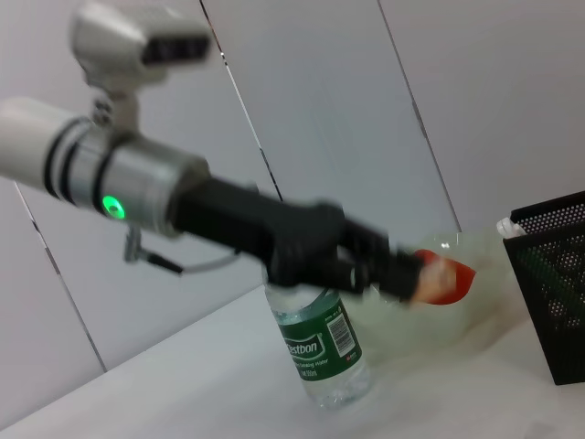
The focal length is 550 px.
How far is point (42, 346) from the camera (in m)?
0.828
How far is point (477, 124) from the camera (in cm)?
62.1
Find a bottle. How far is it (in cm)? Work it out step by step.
Location: (309, 315)
Edges: (289, 351), (350, 326)
Span in the image = sqrt((350 - 289)^2 + (351 - 326)^2) = 66 px
Actual span ≈ 5.6 cm
Depth = focal length * actual span / span in the image = 550 * 5.6 / 66 = 46.7 cm
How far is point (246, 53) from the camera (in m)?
0.927
